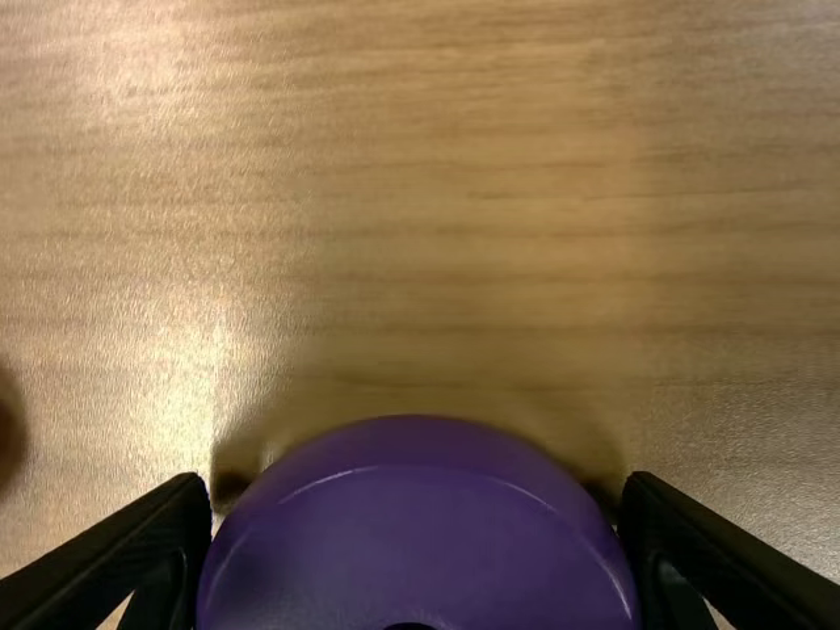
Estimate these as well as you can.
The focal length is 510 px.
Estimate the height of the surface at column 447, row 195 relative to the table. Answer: The surface at column 447, row 195 is 0 mm above the table.
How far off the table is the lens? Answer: The lens's height over the table is 92 mm.
